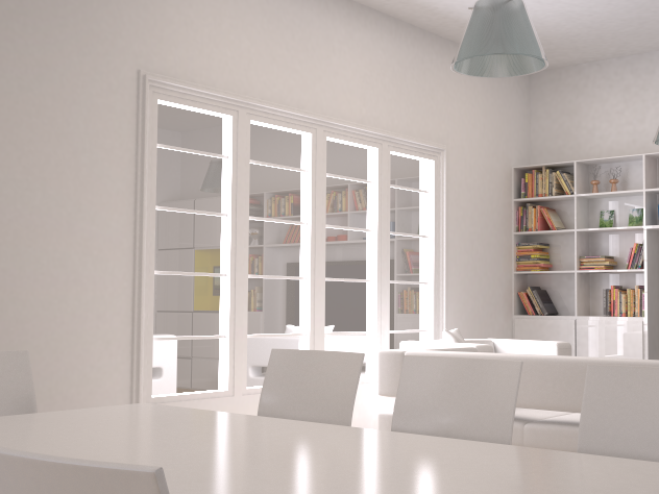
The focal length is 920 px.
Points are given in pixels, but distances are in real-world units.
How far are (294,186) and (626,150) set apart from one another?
12.1ft

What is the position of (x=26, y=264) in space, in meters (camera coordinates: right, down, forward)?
(-1.64, 0.09, 5.06)

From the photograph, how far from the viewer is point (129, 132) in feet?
18.4

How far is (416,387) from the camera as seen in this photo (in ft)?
10.6

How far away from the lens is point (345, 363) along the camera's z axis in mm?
3484

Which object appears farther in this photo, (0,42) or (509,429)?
(0,42)

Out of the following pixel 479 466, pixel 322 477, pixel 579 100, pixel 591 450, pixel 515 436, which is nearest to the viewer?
pixel 322 477

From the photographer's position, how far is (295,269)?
22.1ft

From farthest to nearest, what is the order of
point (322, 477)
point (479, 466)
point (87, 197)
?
point (87, 197), point (479, 466), point (322, 477)

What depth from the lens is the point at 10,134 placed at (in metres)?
5.01

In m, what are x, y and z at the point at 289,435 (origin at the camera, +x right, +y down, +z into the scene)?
(-0.12, 0.55, 2.71)

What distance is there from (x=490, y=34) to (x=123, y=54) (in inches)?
94.6

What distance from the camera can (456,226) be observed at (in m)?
8.29

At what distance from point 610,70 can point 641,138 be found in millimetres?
760

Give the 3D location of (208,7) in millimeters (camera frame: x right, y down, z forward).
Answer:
(-799, -1577, 6121)

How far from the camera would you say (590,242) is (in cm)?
881

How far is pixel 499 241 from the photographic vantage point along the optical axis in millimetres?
8872

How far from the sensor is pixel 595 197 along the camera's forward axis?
343 inches

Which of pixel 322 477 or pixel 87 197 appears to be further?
pixel 87 197

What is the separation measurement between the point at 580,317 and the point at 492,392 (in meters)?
5.80

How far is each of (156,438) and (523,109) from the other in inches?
290

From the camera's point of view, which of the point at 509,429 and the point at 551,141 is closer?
the point at 509,429

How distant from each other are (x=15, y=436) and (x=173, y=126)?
3.51m
